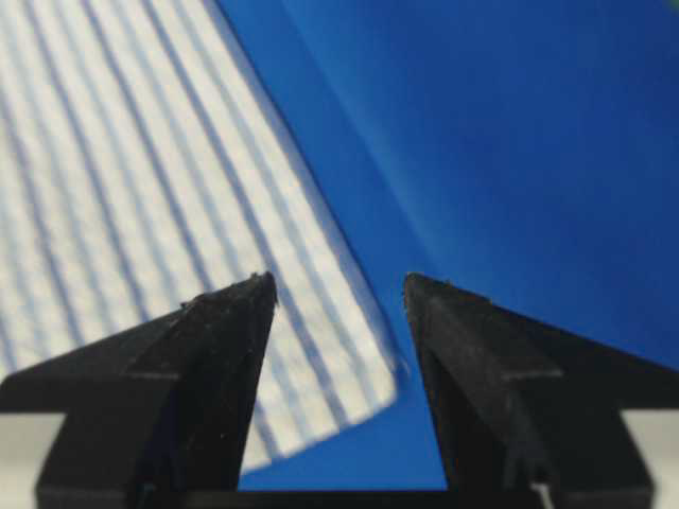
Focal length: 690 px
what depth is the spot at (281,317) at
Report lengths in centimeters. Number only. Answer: 27.6
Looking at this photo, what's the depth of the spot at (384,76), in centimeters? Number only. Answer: 31.6
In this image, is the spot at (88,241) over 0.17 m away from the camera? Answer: Yes
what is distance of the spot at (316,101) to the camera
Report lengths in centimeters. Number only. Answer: 31.3
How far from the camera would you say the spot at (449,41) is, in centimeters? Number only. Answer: 32.1
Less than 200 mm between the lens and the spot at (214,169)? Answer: No
